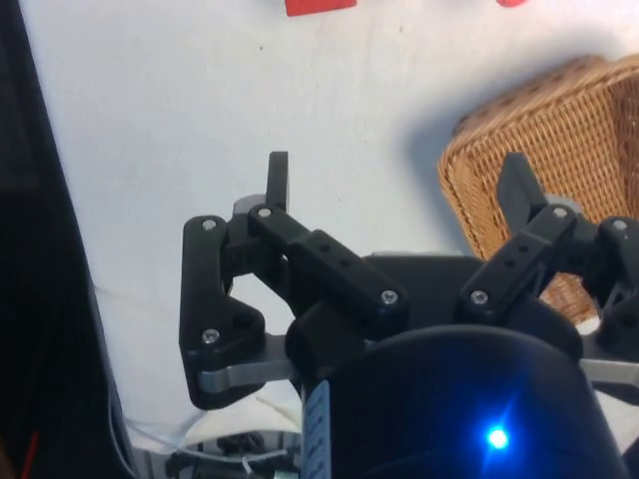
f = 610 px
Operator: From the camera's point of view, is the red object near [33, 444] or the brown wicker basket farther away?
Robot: the red object
